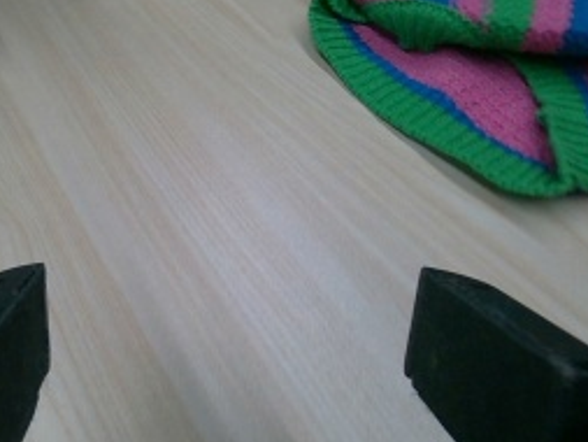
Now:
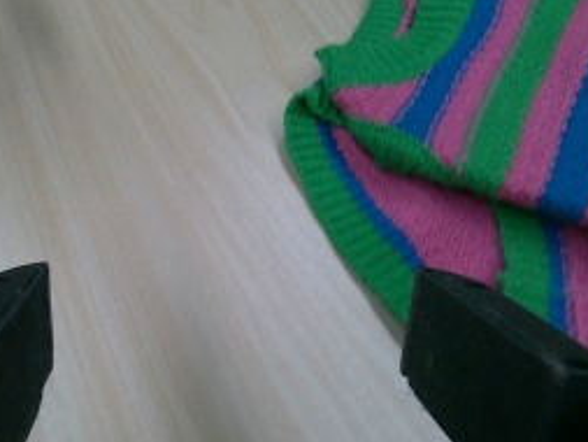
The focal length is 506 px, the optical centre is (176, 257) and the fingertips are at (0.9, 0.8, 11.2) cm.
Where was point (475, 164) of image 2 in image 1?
[499, 13]
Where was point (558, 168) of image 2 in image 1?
[578, 1]
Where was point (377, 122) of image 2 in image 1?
out of view
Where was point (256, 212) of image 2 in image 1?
[296, 96]
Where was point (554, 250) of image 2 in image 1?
[583, 89]
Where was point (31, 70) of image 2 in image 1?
[56, 12]
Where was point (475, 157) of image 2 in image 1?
[499, 6]
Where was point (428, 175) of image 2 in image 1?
[456, 36]
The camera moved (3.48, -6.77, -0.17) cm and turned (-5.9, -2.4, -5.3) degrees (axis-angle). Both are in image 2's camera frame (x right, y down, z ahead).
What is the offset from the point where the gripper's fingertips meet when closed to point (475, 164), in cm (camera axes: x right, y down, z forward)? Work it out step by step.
In image 1: (499, 13)
Lens distortion: small
Corrected for the turn = (499, 13) rotated by (5.9, 2.4, 5.3) degrees = (575, -28)
Disparity in y = -28 - 164 = -192 px
Pixels from centre = -28 - 257 = -285 px
Depth = (focal length * move down - pixels from centre * move ahead) / disparity = (506 * (-6.77) - (-285) * (-0.17)) / (-192) = (-3425.62 - 48.45) / (-192) = -3474.07 / (-192) = 18.1 cm
Right of the camera = (x - centre x) * depth / focal length = (475 - 176) * 18.1 / 506 = 10.7 cm
Down from the camera = (y - centre y) * depth / focal length = (164 - 257) * 18.1 / 506 = -3.3 cm
From the fingertips = (right, down, depth) - fingertips = (10.7, -3.3, 18.1) - (0.9, 0.8, 11.2) = (9.8, -4.1, 6.9) cm
Would closing now pinch that exact spot? no
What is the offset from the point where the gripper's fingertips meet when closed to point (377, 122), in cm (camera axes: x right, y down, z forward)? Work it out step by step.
In image 1: out of view, so can't triangulate
Depth by eye ~ 20.5 cm
Right of the camera = (x - centre x) * depth / focal length = (377 - 176) * 20.5 / 506 = 8.1 cm
Down from the camera = (y - centre y) * depth / focal length = (122 - 257) * 20.5 / 506 = -5.5 cm
From the fingertips = (right, down, depth) - fingertips = (8.1, -5.5, 20.5) - (0.9, 0.8, 11.2) = (7.2, -6.3, 9.3) cm
Would closing now pinch that exact spot? no
